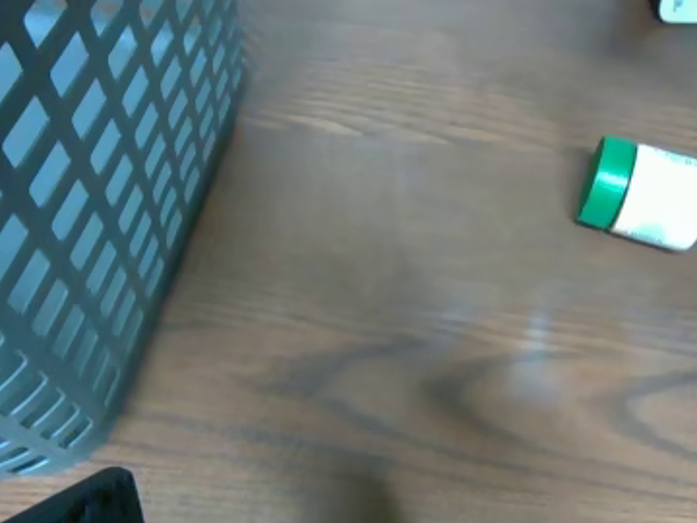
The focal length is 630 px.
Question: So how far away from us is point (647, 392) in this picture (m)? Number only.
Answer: 0.395

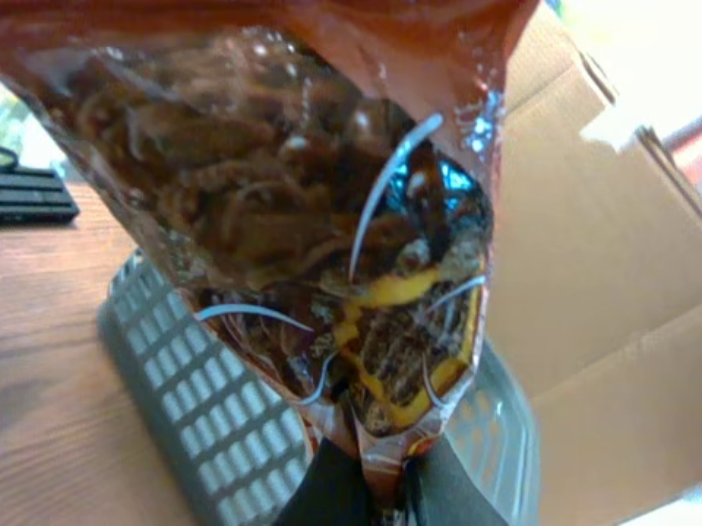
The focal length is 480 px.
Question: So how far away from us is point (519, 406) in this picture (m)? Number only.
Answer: 0.551

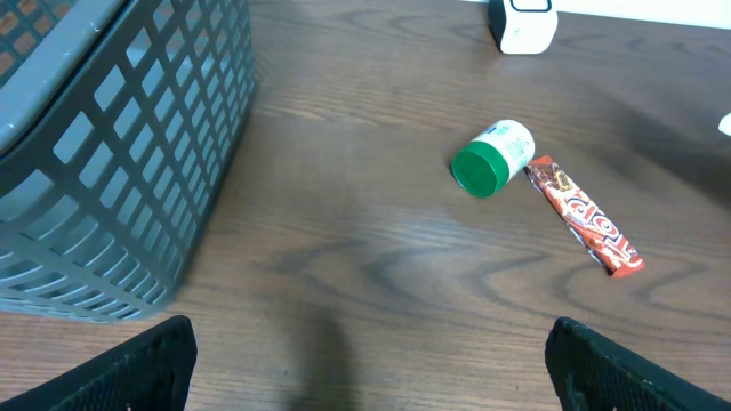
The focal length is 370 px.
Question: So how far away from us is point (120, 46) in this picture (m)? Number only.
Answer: 0.198

